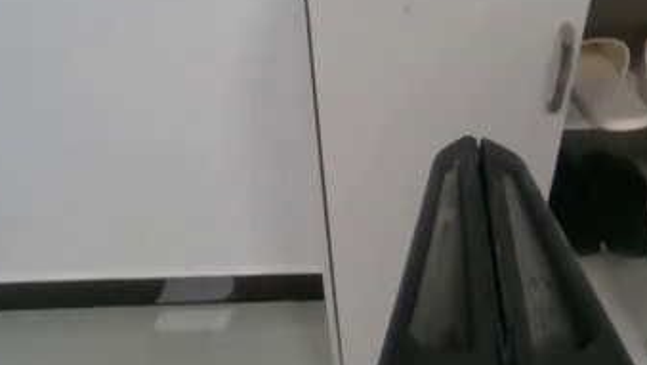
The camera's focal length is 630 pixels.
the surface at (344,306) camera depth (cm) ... 79.0
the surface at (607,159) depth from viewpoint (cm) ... 85.5
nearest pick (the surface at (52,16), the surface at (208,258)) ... surface at (52,16)
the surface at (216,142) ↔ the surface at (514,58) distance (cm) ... 52.8
